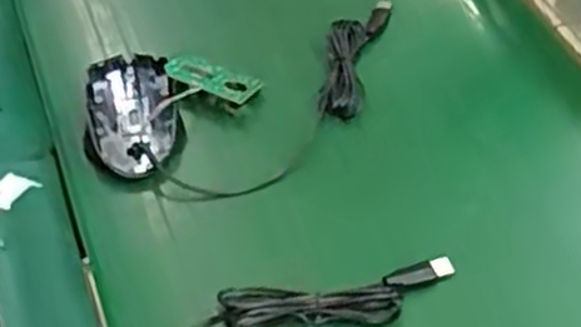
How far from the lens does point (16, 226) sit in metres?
0.576

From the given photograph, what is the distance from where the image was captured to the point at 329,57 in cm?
68.9

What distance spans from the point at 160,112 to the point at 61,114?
0.069m

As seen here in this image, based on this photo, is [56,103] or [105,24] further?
[105,24]

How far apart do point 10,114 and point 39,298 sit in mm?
145

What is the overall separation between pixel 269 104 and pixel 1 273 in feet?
0.724

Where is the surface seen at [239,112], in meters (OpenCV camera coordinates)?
(-0.037, -0.038, 0.660)

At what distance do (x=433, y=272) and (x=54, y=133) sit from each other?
27.6 centimetres

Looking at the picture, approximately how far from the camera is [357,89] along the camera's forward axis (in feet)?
2.178

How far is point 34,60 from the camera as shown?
674 mm

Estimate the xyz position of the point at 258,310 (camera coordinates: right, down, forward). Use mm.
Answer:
(-18, 85, 531)

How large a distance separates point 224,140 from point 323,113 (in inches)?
2.94

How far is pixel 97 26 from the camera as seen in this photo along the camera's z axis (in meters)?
0.713

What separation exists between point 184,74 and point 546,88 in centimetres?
28.4

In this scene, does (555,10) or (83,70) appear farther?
(555,10)

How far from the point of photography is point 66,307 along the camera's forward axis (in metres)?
0.566

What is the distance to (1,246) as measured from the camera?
0.570m

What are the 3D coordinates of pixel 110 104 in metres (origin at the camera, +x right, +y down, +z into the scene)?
(-0.127, -0.042, 0.652)

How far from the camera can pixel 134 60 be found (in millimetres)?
678

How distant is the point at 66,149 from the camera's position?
62.4cm
